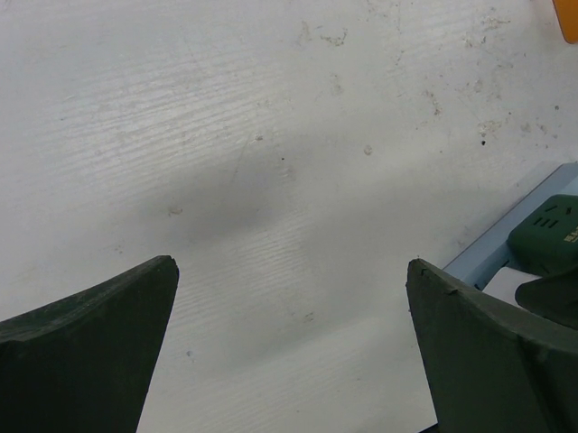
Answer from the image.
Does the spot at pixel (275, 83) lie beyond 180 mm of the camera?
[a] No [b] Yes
b
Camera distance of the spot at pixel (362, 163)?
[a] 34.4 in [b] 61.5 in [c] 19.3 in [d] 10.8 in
d
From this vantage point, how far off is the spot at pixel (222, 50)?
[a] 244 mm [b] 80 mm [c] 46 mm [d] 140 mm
a
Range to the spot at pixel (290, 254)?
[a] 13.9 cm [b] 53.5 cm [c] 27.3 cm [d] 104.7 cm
c
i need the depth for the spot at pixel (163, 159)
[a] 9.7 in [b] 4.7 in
a
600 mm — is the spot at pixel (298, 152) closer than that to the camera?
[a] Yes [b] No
a
